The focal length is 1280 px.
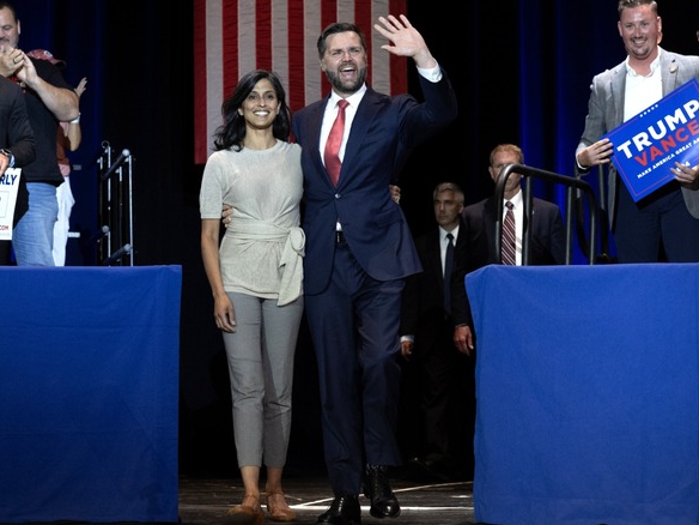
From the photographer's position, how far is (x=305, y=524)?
4.52 m

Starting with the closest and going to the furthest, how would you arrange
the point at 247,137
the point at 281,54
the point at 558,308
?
the point at 558,308
the point at 247,137
the point at 281,54

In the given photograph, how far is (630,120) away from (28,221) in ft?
8.64

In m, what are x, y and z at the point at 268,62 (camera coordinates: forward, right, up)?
(7.73, -0.49, 1.20)

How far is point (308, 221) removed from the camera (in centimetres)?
471

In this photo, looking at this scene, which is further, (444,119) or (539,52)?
(539,52)

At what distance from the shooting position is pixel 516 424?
4.05m

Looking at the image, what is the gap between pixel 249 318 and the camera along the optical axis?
15.1 feet

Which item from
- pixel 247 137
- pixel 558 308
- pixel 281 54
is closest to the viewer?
pixel 558 308

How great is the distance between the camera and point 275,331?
465 cm

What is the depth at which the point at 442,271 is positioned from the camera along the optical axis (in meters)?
7.54

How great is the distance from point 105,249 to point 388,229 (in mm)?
2890

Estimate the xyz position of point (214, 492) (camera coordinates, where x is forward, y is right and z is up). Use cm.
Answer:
(620, -65, -111)

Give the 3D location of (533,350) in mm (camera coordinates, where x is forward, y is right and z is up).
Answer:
(4039, 576, -276)

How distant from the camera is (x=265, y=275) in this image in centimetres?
461

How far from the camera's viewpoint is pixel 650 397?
3.82 m

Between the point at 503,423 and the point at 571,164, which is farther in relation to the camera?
the point at 571,164

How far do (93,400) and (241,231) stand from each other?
0.91 meters

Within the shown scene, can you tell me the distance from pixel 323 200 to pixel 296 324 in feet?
1.52

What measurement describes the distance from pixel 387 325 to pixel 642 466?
3.72 ft

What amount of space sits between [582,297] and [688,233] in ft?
5.30

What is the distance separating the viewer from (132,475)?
408 centimetres
